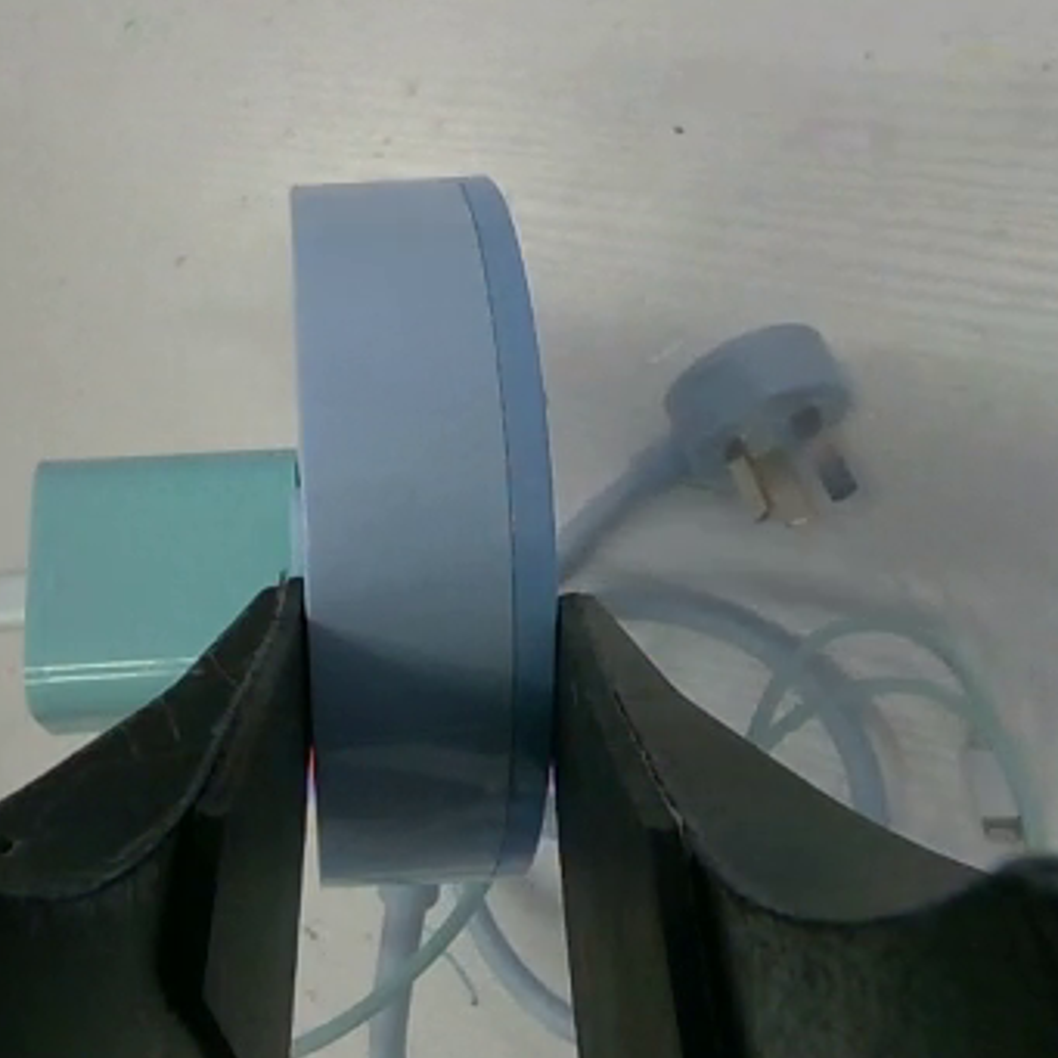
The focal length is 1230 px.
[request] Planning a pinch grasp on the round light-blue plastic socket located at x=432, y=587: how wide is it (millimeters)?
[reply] About 26 mm.
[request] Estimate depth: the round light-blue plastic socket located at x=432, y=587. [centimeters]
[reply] About 13.1 cm.
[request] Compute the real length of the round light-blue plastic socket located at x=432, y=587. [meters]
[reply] About 0.086 m.
